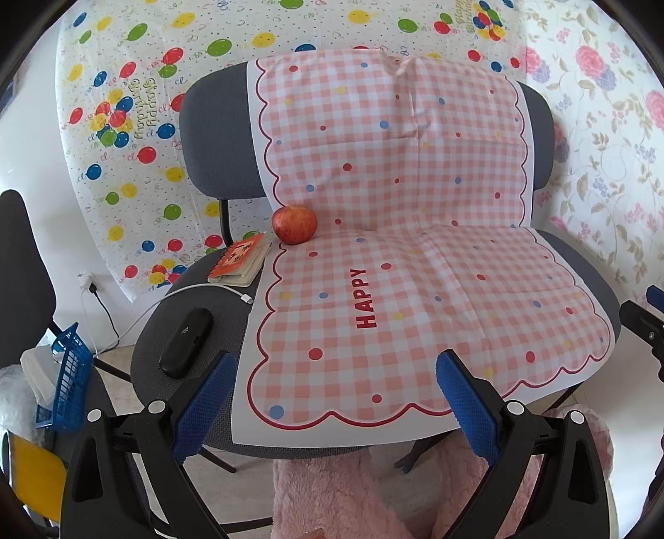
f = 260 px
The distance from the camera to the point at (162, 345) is 27.7 cm.
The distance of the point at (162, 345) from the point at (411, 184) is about 48.9 cm.
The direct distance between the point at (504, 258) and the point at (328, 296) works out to 32.4 cm.
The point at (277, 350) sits 28.1 cm from the camera.
